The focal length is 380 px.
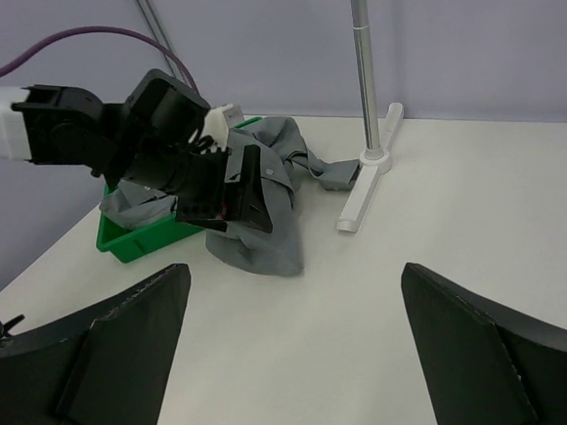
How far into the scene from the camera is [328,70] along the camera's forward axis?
847 mm

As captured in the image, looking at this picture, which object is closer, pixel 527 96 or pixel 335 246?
pixel 335 246

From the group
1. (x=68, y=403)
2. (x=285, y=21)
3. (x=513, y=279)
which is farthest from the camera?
(x=285, y=21)

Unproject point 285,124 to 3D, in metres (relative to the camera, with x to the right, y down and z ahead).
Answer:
(0.005, -0.164, 0.720)

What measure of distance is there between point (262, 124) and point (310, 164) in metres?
0.129

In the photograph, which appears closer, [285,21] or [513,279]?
[513,279]

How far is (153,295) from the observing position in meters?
0.117

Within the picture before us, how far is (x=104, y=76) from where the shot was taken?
91.6 centimetres

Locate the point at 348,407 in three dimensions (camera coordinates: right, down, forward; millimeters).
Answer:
(72, 218, 417)

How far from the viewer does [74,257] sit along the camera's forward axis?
0.782 metres

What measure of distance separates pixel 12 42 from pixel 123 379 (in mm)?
896

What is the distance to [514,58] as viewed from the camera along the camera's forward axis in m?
0.643

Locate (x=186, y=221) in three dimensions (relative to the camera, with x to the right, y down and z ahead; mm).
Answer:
(-132, 12, 526)

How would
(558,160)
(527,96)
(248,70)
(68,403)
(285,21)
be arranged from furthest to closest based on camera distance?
(248,70) → (285,21) → (527,96) → (558,160) → (68,403)

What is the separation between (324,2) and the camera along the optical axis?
0.745 meters

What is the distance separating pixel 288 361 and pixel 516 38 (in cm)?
62.8

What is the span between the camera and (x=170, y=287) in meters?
0.132

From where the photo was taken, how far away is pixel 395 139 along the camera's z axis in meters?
0.760

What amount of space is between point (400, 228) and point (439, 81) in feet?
1.125

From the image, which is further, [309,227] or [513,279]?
[309,227]

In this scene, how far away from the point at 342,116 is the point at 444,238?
17.93 inches

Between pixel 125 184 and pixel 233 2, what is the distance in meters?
0.459

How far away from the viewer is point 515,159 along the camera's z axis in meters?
0.622
